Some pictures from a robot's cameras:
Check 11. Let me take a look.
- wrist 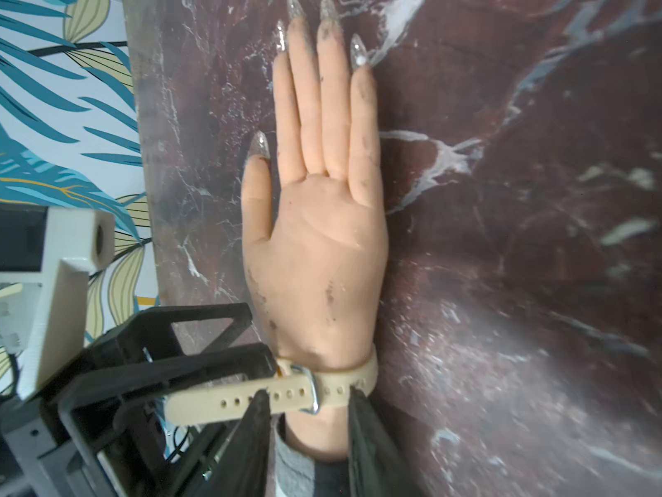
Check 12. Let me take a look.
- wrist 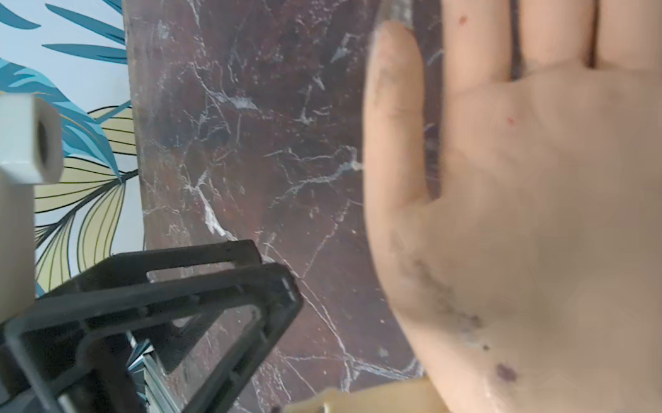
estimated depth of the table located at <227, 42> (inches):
11.9
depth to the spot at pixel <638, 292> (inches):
4.4
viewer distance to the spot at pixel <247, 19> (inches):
11.0
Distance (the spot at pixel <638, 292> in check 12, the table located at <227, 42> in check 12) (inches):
10.8
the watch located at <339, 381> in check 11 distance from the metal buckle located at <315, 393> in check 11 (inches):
0.5
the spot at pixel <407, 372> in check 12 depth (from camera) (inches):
8.2
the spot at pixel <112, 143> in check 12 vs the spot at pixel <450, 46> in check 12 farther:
spot at pixel <112, 143> in check 12
